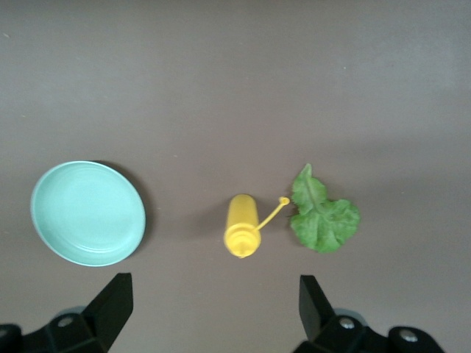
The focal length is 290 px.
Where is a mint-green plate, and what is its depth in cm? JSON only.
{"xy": [89, 215], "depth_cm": 51.8}
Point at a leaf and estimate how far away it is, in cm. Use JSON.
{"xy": [324, 223], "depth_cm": 51.4}
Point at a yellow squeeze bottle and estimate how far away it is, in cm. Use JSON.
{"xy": [243, 239], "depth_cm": 37.0}
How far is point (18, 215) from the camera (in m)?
0.527
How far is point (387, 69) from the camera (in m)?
0.458
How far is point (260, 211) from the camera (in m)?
0.520
